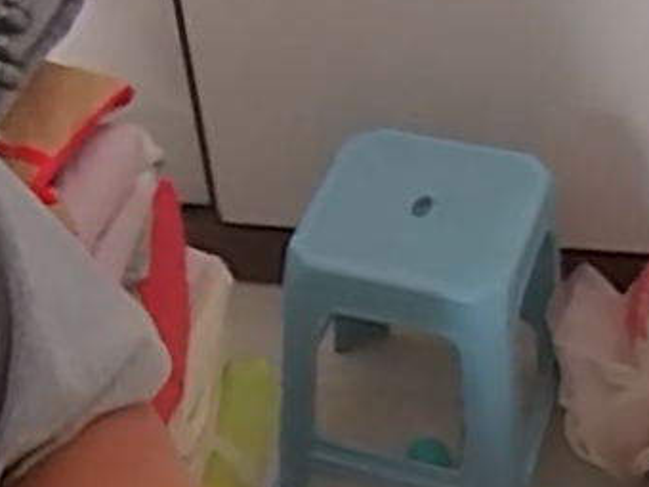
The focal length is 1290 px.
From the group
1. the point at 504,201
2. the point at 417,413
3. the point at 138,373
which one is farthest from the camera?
the point at 417,413

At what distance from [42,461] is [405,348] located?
171.8cm

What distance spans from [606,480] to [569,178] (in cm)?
48.7

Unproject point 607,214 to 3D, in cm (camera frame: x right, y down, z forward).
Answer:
(43.2, -4.2, 198.6)

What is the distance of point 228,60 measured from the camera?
6.549ft

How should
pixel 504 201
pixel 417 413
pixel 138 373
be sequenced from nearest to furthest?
pixel 138 373 → pixel 504 201 → pixel 417 413

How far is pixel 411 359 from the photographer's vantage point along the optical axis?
6.811ft

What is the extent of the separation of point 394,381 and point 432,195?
1.527 ft

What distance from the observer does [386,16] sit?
1.911 metres

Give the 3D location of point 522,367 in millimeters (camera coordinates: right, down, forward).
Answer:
(300, 189, 1960)

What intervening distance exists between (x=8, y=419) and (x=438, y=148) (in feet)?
4.525

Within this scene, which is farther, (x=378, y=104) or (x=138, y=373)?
(x=378, y=104)

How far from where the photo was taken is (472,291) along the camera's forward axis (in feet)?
4.991

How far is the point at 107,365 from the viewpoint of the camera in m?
0.401

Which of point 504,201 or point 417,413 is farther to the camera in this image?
point 417,413

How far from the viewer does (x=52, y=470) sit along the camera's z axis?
409 mm

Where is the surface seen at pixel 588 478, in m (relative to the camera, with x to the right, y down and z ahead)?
(0.360, 0.320, 1.749)

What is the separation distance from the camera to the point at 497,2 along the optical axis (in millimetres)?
1846

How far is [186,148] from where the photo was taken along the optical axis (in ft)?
6.737

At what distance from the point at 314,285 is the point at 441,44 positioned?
1.659ft

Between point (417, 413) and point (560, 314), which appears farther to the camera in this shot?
point (417, 413)

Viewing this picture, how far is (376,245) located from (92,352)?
46.97 inches

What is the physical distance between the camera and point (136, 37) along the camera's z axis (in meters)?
1.977
